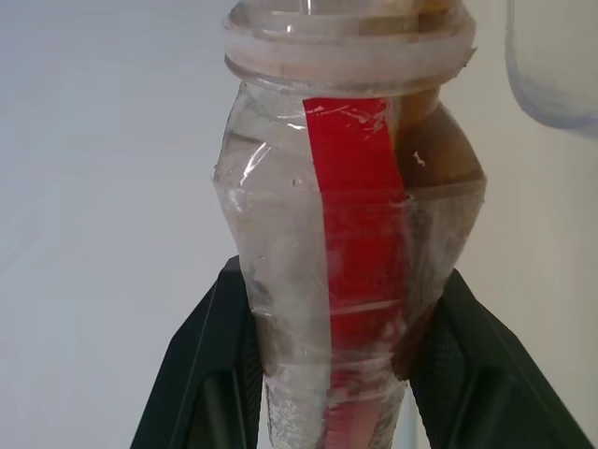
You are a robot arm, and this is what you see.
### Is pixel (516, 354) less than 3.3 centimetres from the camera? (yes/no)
no

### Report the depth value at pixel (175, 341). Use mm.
64 millimetres

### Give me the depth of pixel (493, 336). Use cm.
6 centimetres

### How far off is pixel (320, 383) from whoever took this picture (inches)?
3 inches

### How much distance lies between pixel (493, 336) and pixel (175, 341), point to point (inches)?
2 inches

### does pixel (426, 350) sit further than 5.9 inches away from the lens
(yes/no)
no

